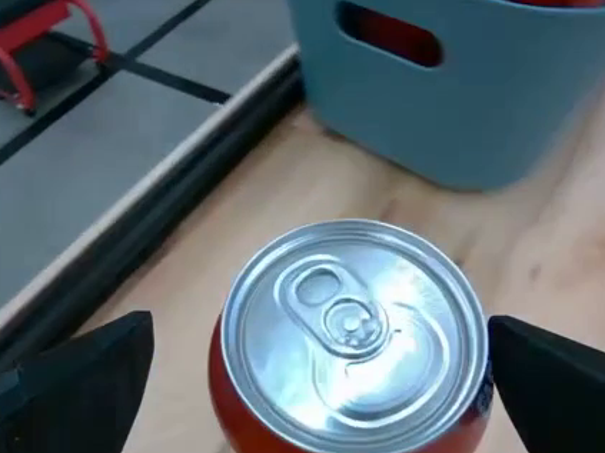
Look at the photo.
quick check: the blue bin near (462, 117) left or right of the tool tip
right
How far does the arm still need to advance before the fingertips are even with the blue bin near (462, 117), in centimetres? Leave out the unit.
14.9
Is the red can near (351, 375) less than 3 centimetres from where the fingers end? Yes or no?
Yes
